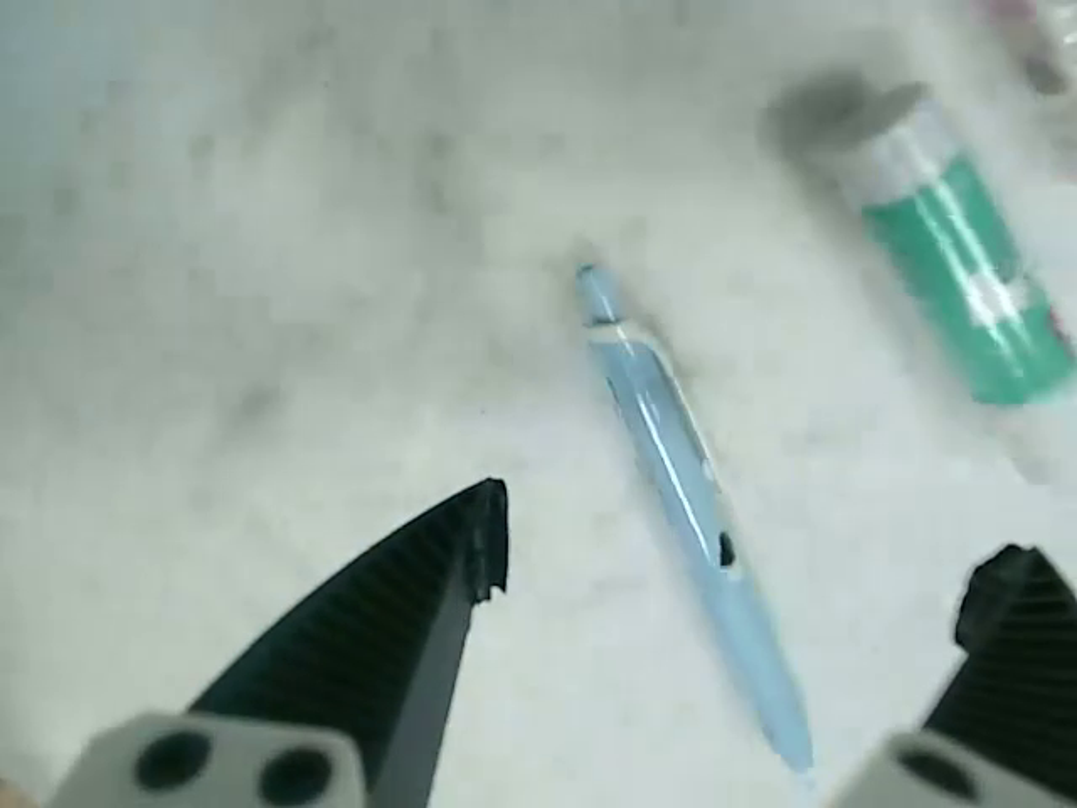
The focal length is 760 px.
What's the camera depth reading for the white table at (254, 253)? [cm] A rough figure will do.

15 cm

Report the point-to-point distance between the slim light-blue plastic pen at (673, 430) and the white table. [cm] A rough figure will do.

10 cm

Does the slim light-blue plastic pen measure wider than 2.8 cm across?

no

